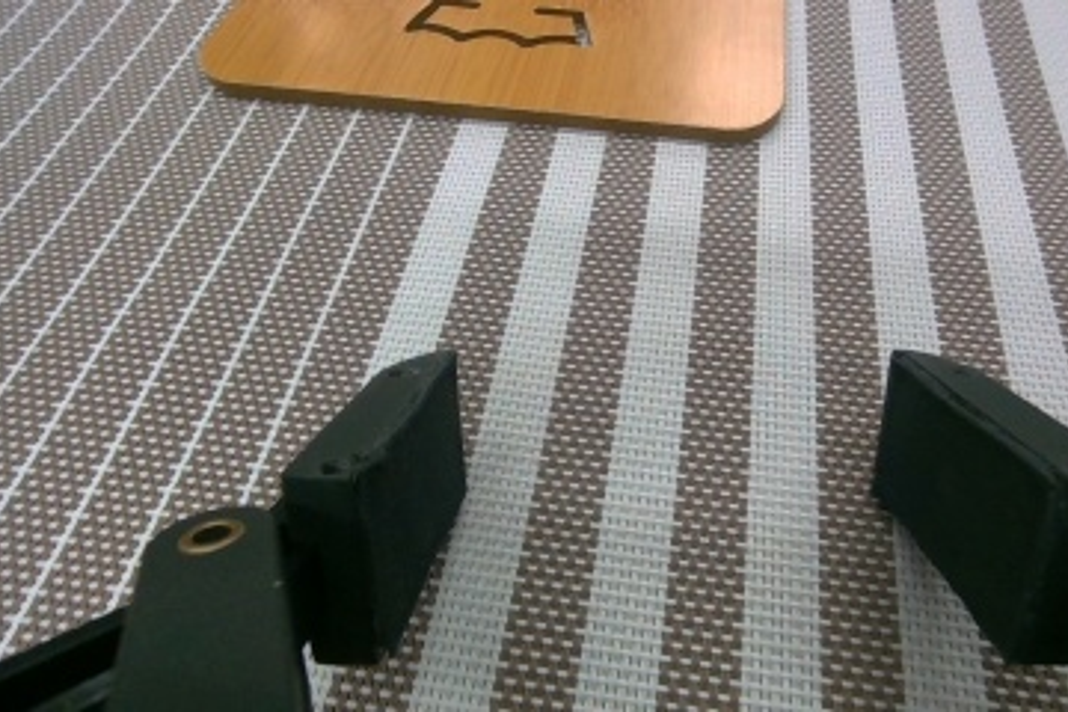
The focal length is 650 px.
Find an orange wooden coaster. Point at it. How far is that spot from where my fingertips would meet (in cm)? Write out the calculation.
Where the fingertips would meet: at (669, 405), depth ≈ 11.2 cm
Orange wooden coaster: at (648, 66), depth ≈ 15.3 cm
Ahead = object depth - fingertip depth = 15.3 - 11.2 = 4.1 cm
Right of the fingertips ≈ -0.2 cm
Down from the fingertips ≈ -7.7 cm
Straight-line distance = sqrt(ahead^2 + right^2 + down^2) = sqrt(4.1^2 + (-0.2)^2 + (-7.7)^2) = 8.7 cm
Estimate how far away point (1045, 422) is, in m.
0.07
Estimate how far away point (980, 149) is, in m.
0.14
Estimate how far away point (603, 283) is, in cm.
12.5
